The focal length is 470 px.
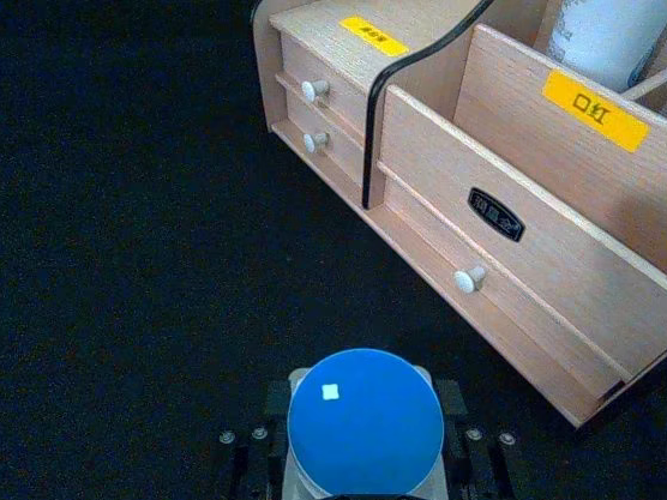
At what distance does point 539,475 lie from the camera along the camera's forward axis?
0.668 feet

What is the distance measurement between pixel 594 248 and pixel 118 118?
0.338 m

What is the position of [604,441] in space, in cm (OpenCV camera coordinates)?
(12.4, 8.8, 21.2)

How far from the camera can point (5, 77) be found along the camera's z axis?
0.394 m

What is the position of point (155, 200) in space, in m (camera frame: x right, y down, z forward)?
(-0.115, -0.032, 0.307)

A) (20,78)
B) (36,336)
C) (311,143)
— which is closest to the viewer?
(36,336)

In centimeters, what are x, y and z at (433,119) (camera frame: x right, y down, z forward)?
(4.5, -5.9, 21.2)

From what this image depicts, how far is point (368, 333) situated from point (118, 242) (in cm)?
16.1

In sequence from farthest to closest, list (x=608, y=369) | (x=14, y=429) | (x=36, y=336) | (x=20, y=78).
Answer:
(x=20, y=78) → (x=36, y=336) → (x=14, y=429) → (x=608, y=369)

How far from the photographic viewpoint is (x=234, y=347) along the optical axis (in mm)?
243

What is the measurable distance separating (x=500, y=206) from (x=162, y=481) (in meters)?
0.187

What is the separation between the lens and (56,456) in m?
0.210

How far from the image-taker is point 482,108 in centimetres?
25.7

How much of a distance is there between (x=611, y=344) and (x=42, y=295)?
0.281 meters

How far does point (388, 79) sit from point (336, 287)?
113 mm

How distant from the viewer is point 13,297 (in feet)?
0.854

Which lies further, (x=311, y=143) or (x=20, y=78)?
(x=20, y=78)

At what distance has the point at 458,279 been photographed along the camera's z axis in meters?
0.239

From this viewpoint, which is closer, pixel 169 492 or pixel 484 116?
pixel 169 492

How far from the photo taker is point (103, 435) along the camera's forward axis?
215 mm

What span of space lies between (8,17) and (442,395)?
0.537 meters

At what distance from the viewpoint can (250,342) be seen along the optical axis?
24.4cm

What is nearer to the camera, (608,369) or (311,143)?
(608,369)
